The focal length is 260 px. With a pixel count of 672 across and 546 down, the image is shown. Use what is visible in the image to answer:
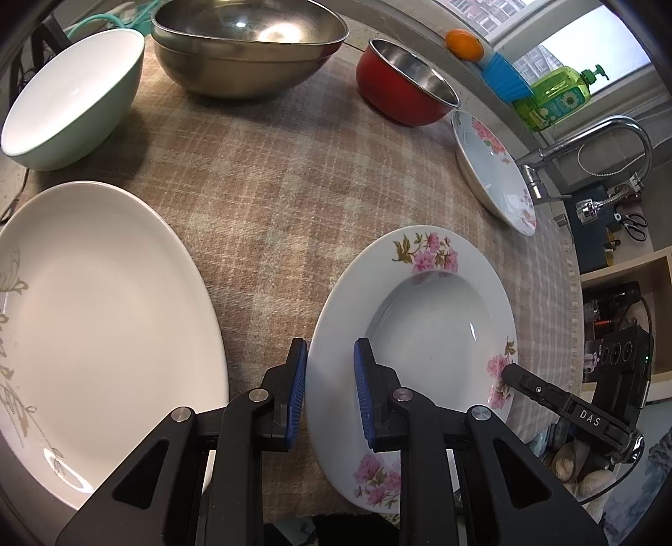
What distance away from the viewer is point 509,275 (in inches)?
9.97

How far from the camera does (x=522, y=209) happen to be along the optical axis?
0.270m

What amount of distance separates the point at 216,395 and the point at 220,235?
0.085 metres

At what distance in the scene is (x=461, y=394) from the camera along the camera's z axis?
0.576 feet

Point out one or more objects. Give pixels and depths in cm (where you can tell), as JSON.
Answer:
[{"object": "red bowl", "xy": [405, 82], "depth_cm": 16.0}, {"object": "tabletop", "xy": [269, 189], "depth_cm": 15.1}, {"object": "pale green bowl", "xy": [74, 101]}, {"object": "large white plate", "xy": [97, 332]}, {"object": "tap", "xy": [571, 143]}, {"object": "green soap bottle", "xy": [555, 95]}]

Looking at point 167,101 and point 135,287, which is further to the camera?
point 167,101

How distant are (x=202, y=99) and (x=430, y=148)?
22.0 centimetres

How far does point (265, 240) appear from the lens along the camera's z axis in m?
0.145

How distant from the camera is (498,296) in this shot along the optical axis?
18.9 centimetres

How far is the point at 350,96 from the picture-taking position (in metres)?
0.204

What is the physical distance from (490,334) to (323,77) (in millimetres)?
284

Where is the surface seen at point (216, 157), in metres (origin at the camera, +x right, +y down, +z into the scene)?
(-0.073, -0.077, 0.140)

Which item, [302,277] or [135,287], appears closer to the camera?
[135,287]

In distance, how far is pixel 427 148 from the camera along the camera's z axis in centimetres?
23.2

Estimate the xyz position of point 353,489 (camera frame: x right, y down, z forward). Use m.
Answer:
(0.012, 0.114, 0.107)

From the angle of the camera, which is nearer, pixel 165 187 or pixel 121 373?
pixel 121 373

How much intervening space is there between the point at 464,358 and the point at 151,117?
0.299m

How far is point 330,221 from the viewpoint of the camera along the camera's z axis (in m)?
0.165
